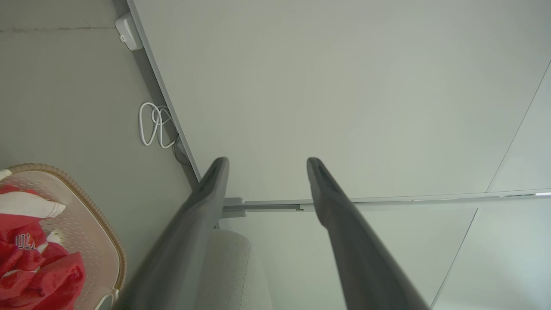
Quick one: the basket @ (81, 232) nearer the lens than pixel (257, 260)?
yes
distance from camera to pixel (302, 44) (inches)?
Its depth is about 23.9 inches.
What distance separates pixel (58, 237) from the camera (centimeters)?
Close to 38.0 centimeters.
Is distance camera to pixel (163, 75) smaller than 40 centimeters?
no
